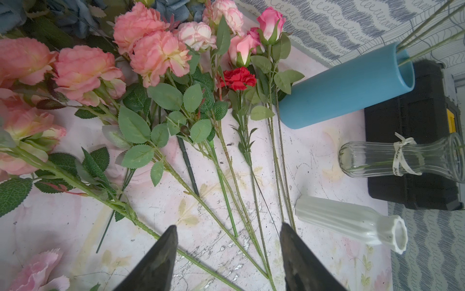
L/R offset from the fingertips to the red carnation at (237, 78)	1.6 centimetres to the right
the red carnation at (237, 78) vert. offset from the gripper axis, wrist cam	5.1 centimetres up
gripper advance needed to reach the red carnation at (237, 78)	24.3 centimetres
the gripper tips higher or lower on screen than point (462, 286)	higher
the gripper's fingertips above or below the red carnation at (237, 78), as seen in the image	below
